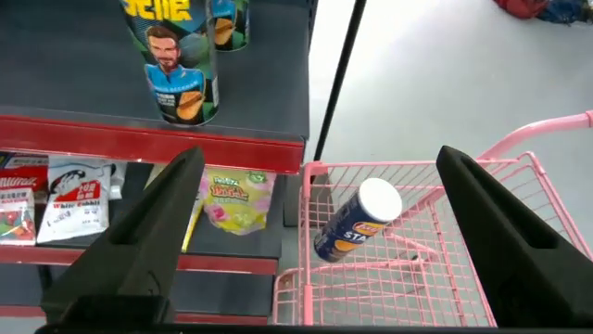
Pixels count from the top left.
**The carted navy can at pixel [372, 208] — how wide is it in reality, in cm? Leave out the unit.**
6.6

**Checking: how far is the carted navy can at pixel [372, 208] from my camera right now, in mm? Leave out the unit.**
428

